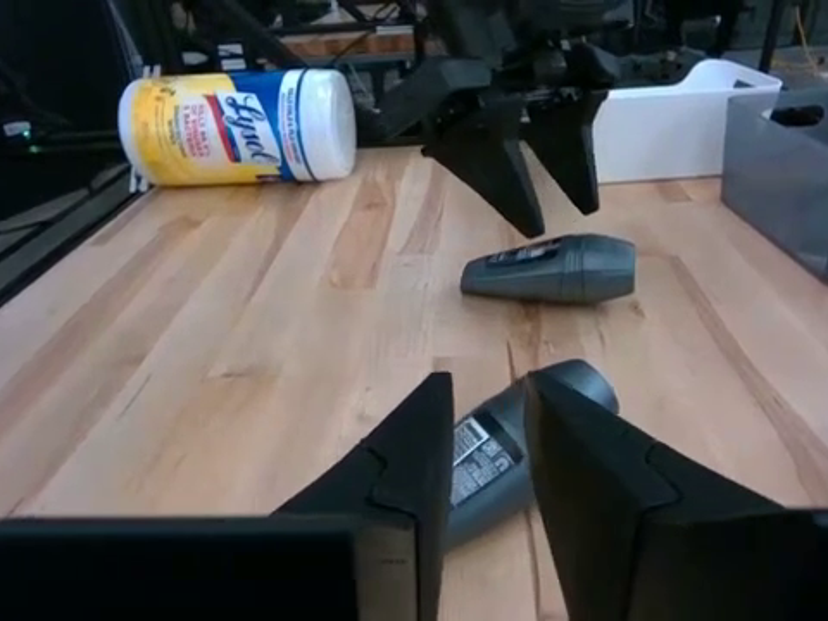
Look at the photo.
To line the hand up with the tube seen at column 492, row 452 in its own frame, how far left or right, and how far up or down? right by 0.7 cm, then down by 7.5 cm
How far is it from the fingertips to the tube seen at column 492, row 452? 11.7 cm
